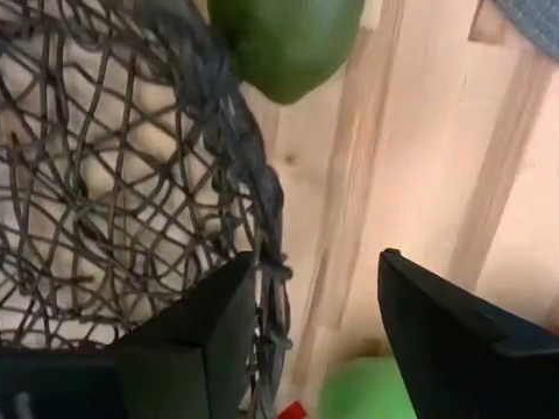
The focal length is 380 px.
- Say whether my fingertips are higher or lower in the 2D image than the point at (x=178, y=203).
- lower
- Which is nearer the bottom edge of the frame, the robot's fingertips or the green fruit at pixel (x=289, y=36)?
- the robot's fingertips
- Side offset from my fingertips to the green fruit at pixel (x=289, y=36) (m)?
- left: 0.011 m
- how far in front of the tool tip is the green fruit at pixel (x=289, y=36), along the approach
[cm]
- ~9.9 cm
